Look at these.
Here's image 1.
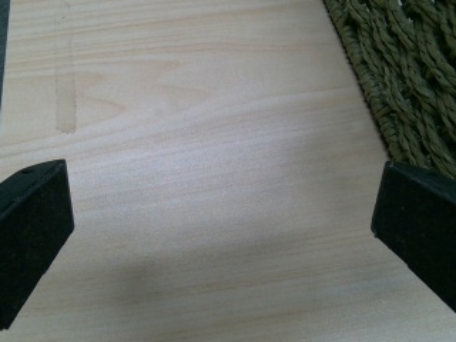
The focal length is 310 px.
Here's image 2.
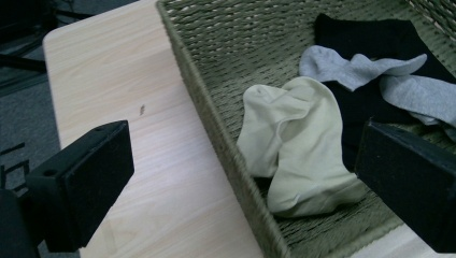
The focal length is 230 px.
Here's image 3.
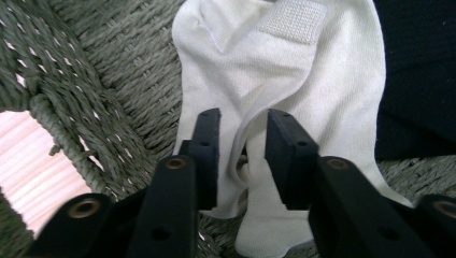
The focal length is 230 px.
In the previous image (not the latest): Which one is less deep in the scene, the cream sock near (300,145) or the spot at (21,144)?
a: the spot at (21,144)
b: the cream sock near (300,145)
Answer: b
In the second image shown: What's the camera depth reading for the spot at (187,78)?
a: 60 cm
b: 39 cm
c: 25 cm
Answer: c
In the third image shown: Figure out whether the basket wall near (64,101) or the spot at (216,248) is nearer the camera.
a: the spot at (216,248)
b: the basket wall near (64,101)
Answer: b
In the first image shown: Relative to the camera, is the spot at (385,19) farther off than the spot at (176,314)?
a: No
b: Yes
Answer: b
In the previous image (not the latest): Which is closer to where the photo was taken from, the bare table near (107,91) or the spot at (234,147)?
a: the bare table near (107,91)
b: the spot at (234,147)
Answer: b
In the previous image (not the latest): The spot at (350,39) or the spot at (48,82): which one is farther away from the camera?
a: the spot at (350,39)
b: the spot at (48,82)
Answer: b
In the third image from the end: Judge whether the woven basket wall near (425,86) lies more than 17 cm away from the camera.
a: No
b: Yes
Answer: a
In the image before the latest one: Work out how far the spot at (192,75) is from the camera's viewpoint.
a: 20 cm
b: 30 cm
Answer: a
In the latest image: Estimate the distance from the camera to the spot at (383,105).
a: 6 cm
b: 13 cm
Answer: b
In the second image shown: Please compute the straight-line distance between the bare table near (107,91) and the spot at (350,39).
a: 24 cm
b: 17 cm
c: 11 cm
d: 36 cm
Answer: d
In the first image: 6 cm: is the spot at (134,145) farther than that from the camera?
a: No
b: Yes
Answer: b
